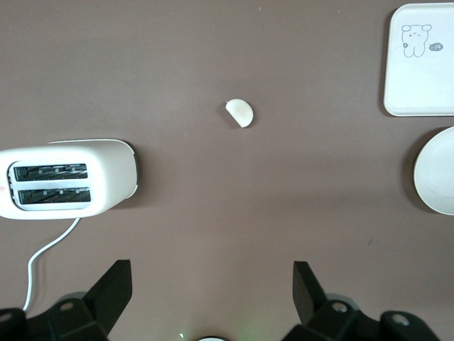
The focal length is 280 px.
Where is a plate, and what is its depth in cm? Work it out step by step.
Pixel: (434, 166)
Edge pixels: (433, 137), (433, 209)
Size in pixels = 209 − 137 = 72 px
True size ≈ 15.9 cm
Depth = focal length × true size / size in pixels = 280 × 15.9 / 72 = 61.8 cm
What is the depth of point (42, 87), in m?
0.587
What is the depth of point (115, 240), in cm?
64.2
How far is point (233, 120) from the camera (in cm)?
59.6
